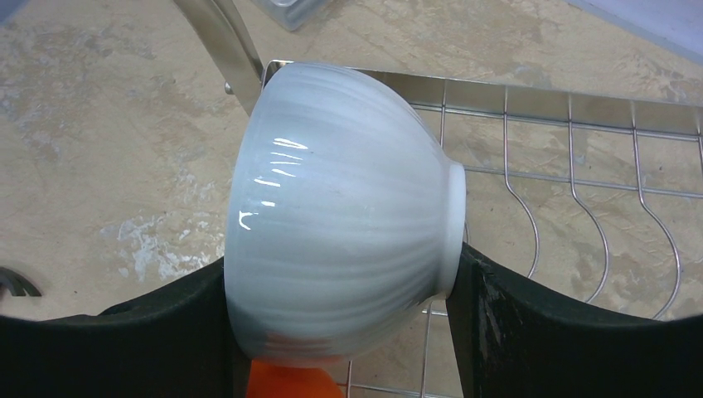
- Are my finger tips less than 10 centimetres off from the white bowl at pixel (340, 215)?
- Yes
